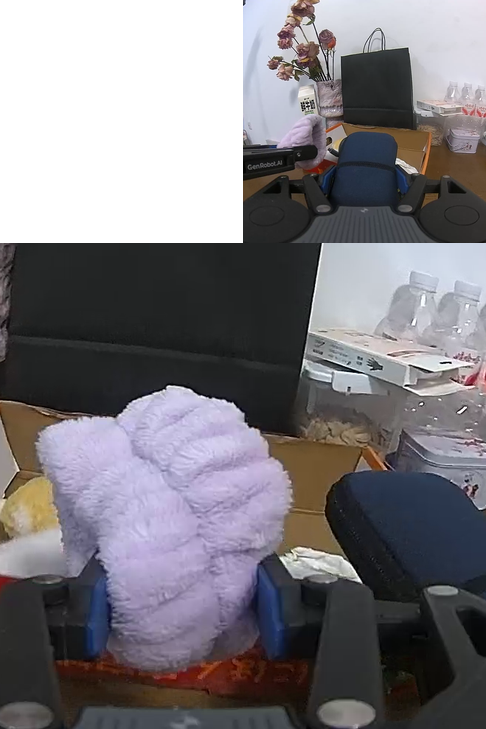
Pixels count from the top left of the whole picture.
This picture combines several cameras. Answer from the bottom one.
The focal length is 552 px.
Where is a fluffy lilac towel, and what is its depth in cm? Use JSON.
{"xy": [175, 520], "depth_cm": 12.9}
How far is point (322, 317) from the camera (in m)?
0.581
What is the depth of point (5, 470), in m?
0.452
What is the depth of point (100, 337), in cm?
45.6
